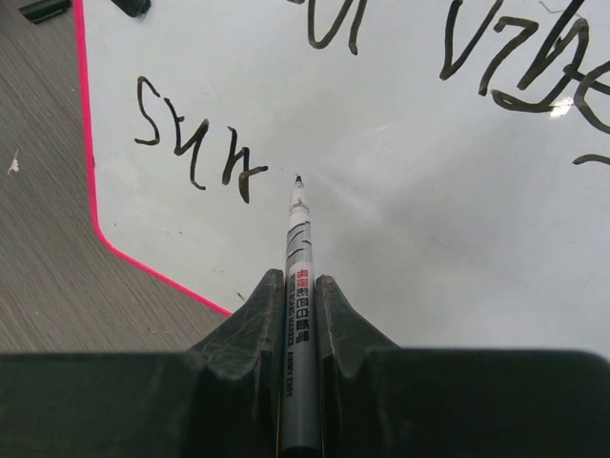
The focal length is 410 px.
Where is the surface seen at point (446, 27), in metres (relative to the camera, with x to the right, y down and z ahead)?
(0.054, -0.076, 0.156)

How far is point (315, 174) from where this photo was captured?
21.2 centimetres

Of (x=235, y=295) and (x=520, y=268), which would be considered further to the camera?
(x=235, y=295)

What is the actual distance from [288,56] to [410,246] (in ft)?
0.358

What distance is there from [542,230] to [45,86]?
406 millimetres

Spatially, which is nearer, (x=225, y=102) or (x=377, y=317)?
(x=225, y=102)

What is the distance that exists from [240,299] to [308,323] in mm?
178

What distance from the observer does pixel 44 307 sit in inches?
13.28

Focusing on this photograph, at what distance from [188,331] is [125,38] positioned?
0.701 ft

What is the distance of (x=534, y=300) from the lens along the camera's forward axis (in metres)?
0.199

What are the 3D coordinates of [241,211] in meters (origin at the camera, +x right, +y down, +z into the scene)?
(-0.037, -0.010, 0.245)

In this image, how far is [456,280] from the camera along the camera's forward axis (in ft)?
0.693

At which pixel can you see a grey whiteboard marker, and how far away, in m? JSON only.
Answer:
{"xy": [298, 315], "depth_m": 0.122}

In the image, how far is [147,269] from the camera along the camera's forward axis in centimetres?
31.6

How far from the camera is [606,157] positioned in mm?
157

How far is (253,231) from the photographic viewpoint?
0.821ft

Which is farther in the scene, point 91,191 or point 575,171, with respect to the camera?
point 91,191

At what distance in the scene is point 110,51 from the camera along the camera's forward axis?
0.728ft
